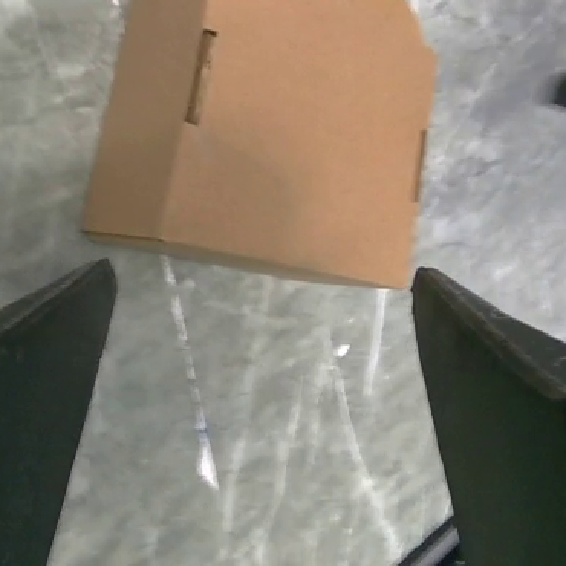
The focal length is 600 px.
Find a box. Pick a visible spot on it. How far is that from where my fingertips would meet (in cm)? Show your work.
Where the fingertips would meet: pixel (260, 277), depth ~ 14.9 cm
Box: pixel (266, 118), depth ~ 19.4 cm
Forward = object depth - fingertip depth = 19.4 - 14.9 = 4.5 cm
Right of the fingertips ~ 0.0 cm
Down from the fingertips ~ -4.6 cm
Total distance = sqrt(forward**2 + right**2 + down**2) = sqrt(4.5**2 + 0.0**2 + (-4.6)**2) = 6.4 cm
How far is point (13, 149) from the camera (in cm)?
20.4
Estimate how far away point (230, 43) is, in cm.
18.6
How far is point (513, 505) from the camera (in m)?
0.08
